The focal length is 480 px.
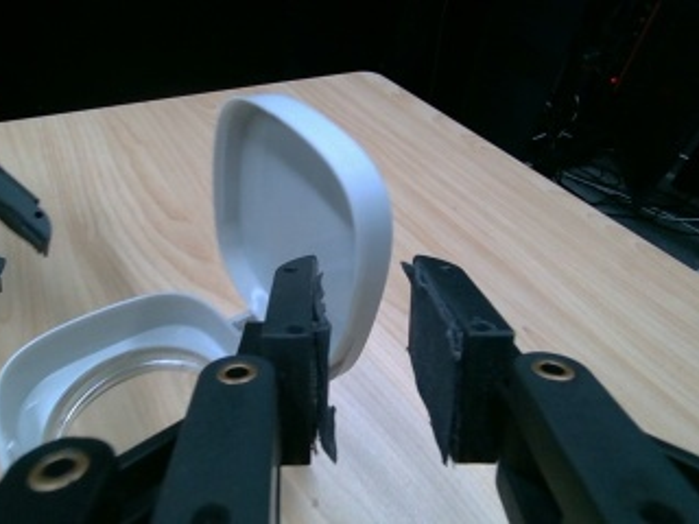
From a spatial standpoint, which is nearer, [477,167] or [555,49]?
[477,167]

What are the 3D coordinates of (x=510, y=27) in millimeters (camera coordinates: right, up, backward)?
(514, 757, -1548)

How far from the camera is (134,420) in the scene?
9.42 inches

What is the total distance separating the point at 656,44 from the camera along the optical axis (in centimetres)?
166.5

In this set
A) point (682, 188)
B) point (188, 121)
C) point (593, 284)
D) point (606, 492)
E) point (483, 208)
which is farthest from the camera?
point (682, 188)

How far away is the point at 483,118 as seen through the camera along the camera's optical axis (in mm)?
1747

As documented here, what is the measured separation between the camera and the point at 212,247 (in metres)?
0.346

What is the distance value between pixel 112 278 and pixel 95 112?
25.3cm

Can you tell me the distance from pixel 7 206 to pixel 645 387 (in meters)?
0.361

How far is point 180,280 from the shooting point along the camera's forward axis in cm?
31.7

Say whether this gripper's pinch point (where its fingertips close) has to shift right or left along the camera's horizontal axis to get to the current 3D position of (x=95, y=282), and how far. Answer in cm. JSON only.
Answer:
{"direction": "left", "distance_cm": 17.2}

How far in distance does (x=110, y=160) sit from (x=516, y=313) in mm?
362

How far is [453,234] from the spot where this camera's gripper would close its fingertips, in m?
0.296

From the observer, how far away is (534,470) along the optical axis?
0.068 metres

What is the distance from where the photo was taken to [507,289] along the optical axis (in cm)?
35.4

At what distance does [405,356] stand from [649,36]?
6.275 feet

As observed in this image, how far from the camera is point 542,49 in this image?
1.526 meters

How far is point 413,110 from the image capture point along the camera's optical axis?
57.5 cm

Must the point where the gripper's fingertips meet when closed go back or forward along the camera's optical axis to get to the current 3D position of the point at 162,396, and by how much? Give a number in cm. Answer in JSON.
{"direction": "forward", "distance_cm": 13.9}

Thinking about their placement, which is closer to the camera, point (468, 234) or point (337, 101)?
point (468, 234)

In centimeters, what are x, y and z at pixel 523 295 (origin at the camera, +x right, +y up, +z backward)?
(12.5, -2.4, -35.1)

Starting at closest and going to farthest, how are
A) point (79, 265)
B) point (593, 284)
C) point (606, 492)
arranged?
point (606, 492) → point (79, 265) → point (593, 284)

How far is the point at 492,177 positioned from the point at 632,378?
0.233 metres

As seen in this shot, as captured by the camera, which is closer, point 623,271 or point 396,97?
point 623,271

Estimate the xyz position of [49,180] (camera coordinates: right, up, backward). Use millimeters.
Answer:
(-250, 68, -381)

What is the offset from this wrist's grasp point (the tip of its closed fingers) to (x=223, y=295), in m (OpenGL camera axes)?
(-0.087, -0.016, -0.199)

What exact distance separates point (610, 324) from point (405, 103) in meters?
0.361
